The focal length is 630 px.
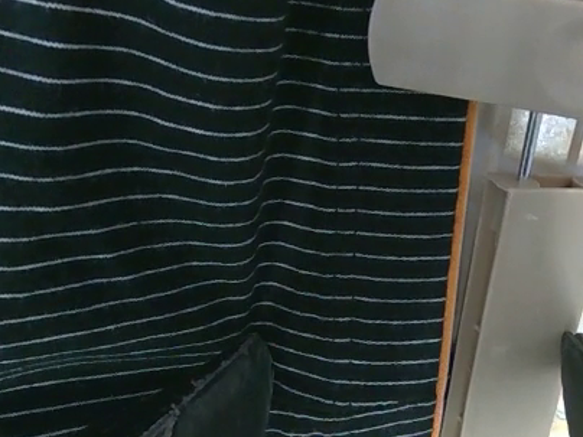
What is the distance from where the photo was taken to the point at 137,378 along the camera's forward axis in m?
0.145

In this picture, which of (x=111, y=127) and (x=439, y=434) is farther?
(x=439, y=434)

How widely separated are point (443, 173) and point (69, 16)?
0.239 feet

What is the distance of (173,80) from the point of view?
12.2cm

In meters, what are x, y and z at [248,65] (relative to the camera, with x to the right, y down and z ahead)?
(-0.007, -0.028, 0.122)

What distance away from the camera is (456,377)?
0.142 metres

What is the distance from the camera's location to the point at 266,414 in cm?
14.3

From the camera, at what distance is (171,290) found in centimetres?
13.9

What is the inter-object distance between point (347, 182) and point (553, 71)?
0.046 metres

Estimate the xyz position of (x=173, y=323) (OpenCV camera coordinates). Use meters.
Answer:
(-0.025, 0.023, 0.143)

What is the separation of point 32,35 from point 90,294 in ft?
0.163

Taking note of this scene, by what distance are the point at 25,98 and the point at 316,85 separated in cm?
5.1

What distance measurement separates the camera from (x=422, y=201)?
0.129 metres

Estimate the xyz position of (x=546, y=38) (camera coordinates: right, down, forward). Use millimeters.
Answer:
(47, -34, 111)

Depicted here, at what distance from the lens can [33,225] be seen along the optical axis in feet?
0.415

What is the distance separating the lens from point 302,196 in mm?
133

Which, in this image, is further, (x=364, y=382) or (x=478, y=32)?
(x=364, y=382)

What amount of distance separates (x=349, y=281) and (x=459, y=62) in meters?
0.051

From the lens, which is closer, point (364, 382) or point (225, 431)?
point (225, 431)

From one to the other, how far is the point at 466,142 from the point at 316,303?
0.158 feet

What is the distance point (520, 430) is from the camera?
0.147 metres
